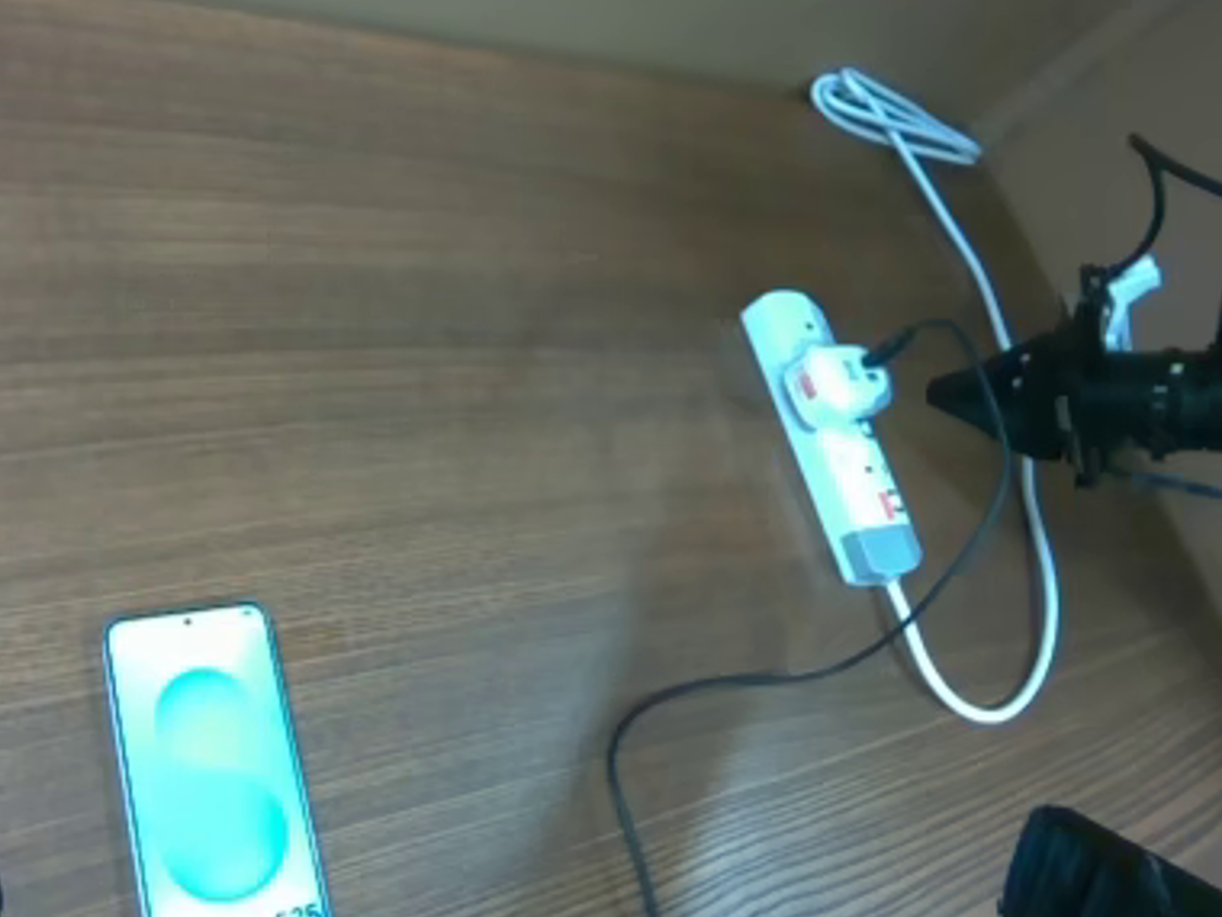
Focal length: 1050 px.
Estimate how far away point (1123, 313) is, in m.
0.627
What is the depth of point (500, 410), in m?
0.582
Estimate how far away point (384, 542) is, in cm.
51.3
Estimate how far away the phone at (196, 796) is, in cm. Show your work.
Real size ≈ 6.9 cm
Opposite edges: (127, 807), (302, 781)
Size in the image = √((302 − 127)² + (807 − 781)²) = 177 px
Distance from the camera = focal length × real size / size in the image = 1050 × 6.9 / 177 = 40.9 cm
